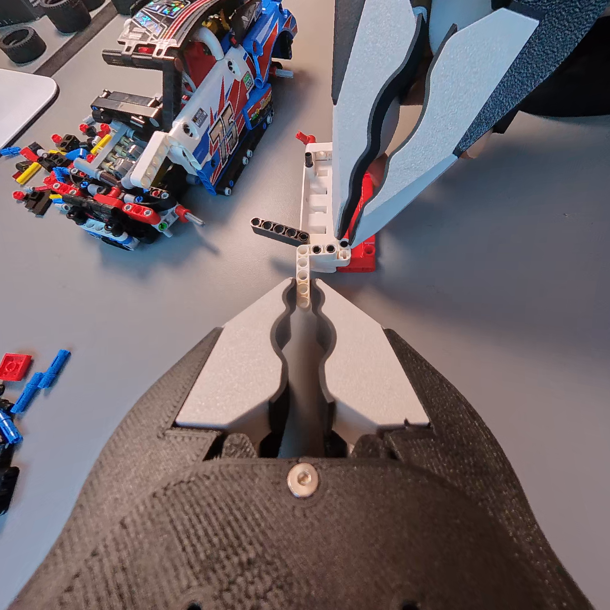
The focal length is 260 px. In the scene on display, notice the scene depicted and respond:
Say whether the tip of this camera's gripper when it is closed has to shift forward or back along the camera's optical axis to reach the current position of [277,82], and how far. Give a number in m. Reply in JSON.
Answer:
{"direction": "forward", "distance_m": 0.088}

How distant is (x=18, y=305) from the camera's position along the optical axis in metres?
0.182

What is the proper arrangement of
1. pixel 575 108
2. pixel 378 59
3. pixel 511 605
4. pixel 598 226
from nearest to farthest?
1. pixel 511 605
2. pixel 378 59
3. pixel 598 226
4. pixel 575 108

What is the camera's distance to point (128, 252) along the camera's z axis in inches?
7.47

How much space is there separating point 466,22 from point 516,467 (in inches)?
7.67

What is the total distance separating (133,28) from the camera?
16.2 cm

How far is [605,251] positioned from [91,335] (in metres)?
0.327

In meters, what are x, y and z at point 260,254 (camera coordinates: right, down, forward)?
(-0.031, -0.035, 0.178)

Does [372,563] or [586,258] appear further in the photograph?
[586,258]

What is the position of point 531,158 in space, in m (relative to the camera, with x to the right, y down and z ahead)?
(0.161, -0.105, 0.182)

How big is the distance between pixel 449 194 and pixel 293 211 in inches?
4.34

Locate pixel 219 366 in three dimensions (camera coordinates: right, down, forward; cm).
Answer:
(-2.7, 1.9, 8.0)

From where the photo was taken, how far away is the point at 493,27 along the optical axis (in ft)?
0.292

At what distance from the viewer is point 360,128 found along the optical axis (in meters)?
0.119

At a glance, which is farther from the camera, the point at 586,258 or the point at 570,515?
the point at 586,258

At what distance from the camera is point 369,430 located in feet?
0.212

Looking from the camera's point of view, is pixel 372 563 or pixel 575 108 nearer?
pixel 372 563

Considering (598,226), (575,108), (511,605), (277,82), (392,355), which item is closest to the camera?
(511,605)

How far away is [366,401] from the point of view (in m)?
0.070

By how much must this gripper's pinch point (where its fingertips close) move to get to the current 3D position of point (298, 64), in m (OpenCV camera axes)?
(-0.006, -0.216, 0.093)

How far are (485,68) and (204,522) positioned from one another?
0.157m

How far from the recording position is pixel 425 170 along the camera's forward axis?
11.3 centimetres

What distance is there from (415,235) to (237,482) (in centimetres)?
17.0

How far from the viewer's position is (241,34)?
0.179 metres

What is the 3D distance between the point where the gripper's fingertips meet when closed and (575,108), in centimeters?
23.6

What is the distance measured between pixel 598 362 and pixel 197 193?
10.88 inches

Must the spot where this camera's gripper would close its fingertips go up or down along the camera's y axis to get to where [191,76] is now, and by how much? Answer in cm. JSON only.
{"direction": "up", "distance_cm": 14.0}
